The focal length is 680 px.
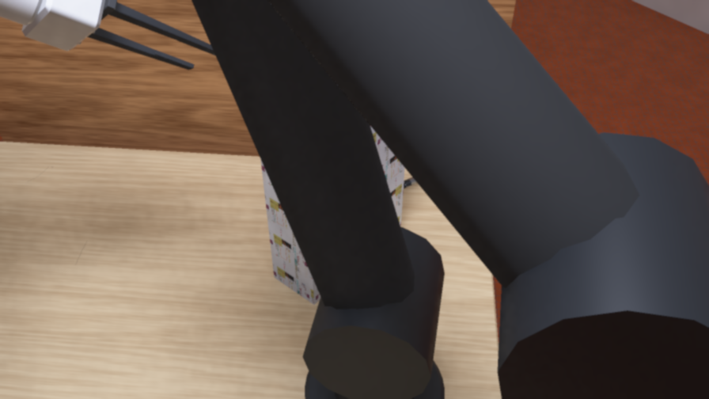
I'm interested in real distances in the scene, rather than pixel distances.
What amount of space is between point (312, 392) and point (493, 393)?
0.588ft

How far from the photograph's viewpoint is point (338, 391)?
0.550 metres

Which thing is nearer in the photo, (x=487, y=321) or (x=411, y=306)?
(x=411, y=306)

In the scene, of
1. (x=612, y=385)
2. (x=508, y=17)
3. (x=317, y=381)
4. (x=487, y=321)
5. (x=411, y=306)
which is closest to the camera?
(x=612, y=385)

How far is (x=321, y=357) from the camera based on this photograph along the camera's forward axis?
0.523 meters

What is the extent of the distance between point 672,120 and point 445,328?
2134 millimetres

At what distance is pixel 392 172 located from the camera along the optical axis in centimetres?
75.3

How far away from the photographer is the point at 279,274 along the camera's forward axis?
2.498ft

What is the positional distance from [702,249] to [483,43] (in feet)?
0.394

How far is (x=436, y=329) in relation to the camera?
0.542 metres

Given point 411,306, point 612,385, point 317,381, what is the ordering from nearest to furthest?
point 612,385, point 411,306, point 317,381

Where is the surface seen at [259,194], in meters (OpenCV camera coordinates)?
(-0.124, -0.007, 0.883)

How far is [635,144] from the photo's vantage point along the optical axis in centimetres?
31.1

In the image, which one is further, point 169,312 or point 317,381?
point 169,312

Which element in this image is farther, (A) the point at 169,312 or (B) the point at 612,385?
(A) the point at 169,312

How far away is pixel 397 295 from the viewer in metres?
0.505

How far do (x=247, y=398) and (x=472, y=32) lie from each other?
0.488m

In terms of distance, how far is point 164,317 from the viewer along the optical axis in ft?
2.403

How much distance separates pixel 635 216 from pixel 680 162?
0.055m

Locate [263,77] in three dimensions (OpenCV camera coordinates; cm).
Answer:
(-5.1, -6.8, 38.1)

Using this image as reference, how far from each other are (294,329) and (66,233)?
322 mm

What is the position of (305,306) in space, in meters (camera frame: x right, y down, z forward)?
(-0.054, 0.118, 0.744)

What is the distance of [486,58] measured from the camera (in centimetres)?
27.7
